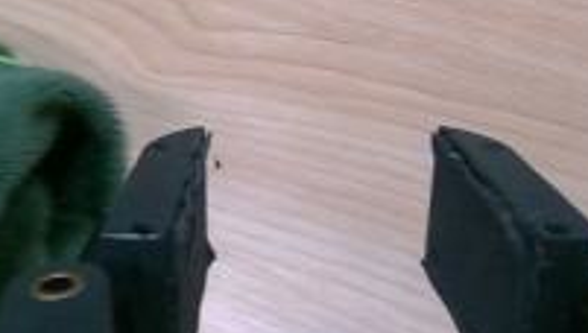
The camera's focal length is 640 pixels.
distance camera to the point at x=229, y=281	7.0 inches
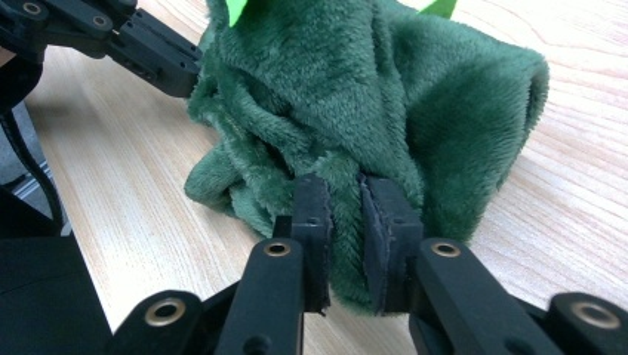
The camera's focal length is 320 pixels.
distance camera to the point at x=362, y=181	3.6 inches
